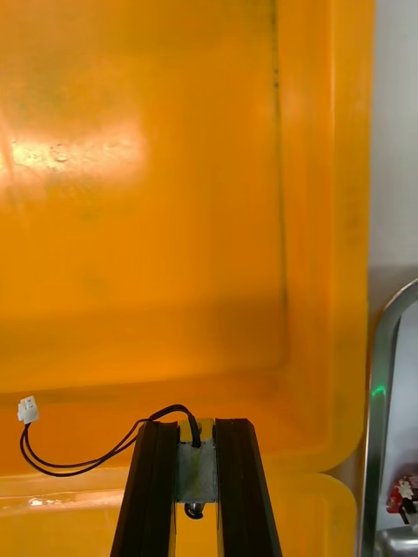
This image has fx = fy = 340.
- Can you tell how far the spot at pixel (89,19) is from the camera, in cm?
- Approximately 17.1 centimetres.
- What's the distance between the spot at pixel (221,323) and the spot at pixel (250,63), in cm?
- roughly 14.9 centimetres
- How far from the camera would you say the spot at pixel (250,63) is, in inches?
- 6.9 inches, roughly.
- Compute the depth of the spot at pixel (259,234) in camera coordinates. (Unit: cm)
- Close to 20.3 centimetres.
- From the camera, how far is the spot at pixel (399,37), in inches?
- The depth is 6.8 inches.
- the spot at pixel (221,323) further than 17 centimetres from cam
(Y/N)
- Y.
